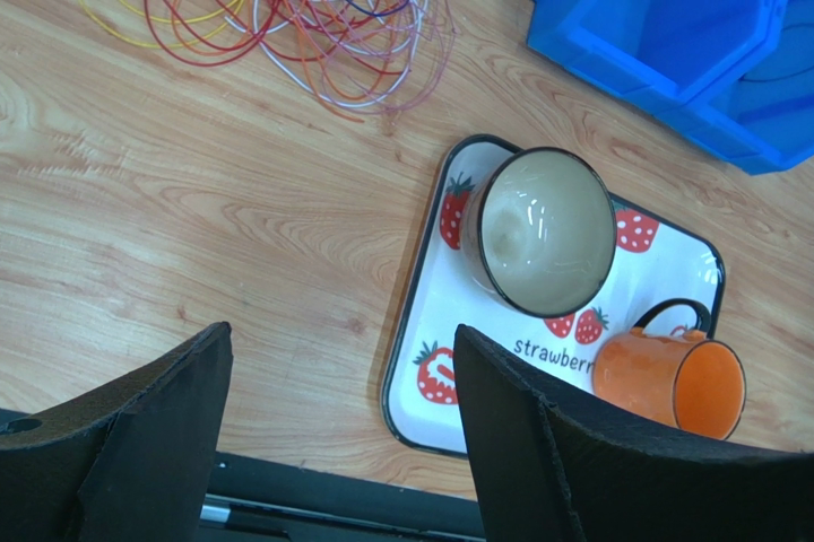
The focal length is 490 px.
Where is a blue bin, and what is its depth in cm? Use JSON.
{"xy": [660, 51], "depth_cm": 45.6}
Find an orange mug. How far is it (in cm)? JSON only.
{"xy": [670, 378], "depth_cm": 38.8}
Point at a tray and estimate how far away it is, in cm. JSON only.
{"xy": [667, 265], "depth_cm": 49.8}
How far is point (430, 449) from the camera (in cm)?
39.1
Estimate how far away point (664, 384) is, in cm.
39.2
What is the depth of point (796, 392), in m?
0.580
